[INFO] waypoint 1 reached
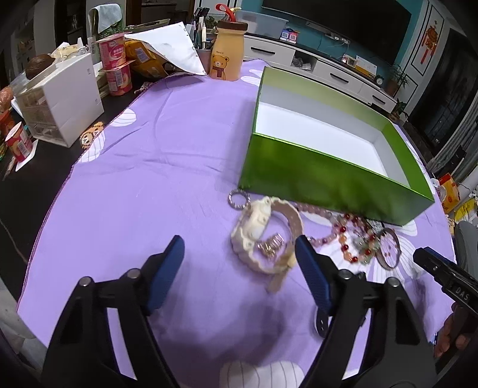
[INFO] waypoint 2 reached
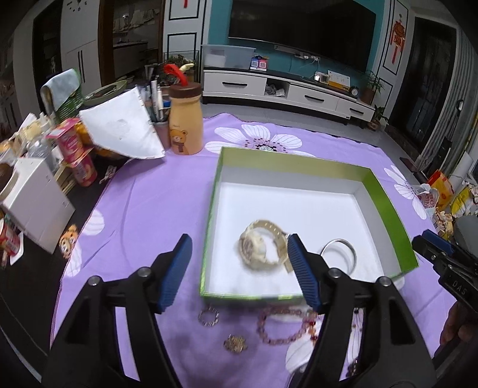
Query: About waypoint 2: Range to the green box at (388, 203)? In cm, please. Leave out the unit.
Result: 22.5
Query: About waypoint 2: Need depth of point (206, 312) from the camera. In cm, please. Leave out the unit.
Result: 16.9
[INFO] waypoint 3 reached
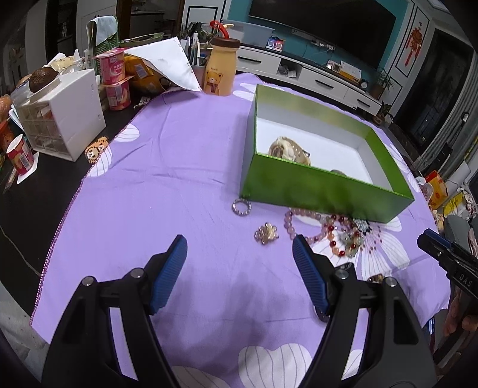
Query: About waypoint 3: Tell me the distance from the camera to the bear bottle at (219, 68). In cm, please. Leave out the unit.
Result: 33.6
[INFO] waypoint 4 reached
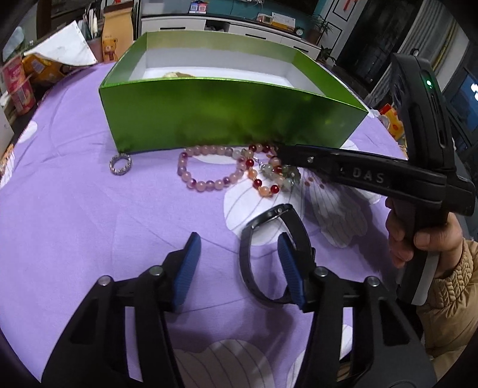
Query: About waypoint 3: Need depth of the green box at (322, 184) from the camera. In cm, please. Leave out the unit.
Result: 18.9
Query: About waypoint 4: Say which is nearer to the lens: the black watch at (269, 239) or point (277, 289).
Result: point (277, 289)
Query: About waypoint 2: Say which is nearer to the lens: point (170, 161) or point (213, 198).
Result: point (213, 198)
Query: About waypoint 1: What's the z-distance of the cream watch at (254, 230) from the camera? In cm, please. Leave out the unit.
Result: 13.0
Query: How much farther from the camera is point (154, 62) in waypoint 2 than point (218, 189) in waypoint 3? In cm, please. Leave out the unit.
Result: 243.2
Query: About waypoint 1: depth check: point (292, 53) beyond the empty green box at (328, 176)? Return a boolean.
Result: true
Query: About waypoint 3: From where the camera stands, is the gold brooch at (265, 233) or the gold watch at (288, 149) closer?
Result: gold brooch
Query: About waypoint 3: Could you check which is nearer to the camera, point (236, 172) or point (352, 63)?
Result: point (236, 172)
